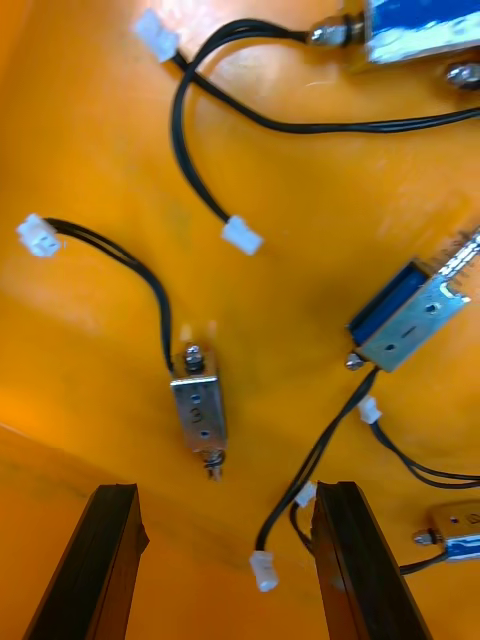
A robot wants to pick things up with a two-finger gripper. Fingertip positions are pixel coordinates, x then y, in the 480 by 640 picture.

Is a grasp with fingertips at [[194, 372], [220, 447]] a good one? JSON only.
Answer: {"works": false, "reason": "too_narrow"}

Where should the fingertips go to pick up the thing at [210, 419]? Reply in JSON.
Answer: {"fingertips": [[153, 414], [262, 389]]}

